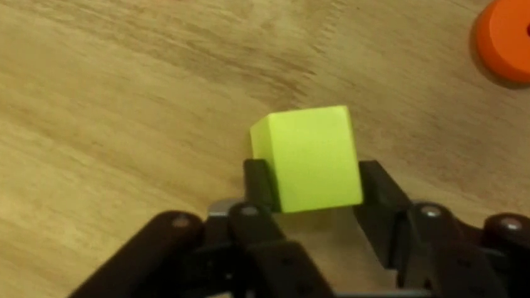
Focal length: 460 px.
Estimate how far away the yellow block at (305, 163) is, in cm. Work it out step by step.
Physical size ≈ 3.3 cm
Opposite edges: (298, 110), (312, 209)
Size in the image = √((312 - 298)² + (209 - 110)²) = 100 px
Depth = focal length × physical size / size in the image = 460 × 3.3 / 100 = 15.2 cm
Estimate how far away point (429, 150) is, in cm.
18.2
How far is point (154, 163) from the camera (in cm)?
18.3
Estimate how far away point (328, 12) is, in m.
0.190
